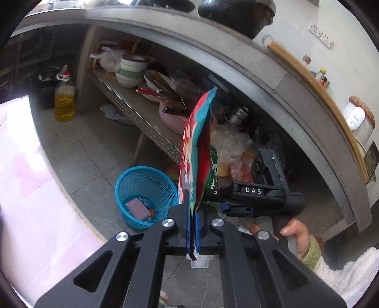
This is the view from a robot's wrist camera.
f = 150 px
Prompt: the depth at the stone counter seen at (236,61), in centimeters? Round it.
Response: About 24 centimeters.

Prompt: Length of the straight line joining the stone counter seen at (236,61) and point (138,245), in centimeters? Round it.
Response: About 33 centimeters.

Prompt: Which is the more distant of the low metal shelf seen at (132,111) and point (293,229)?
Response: The low metal shelf seen at (132,111).

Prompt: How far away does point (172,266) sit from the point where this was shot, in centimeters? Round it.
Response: About 54 centimeters.

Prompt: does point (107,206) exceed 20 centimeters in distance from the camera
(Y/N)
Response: Y.

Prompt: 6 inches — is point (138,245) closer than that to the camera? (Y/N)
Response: Y.

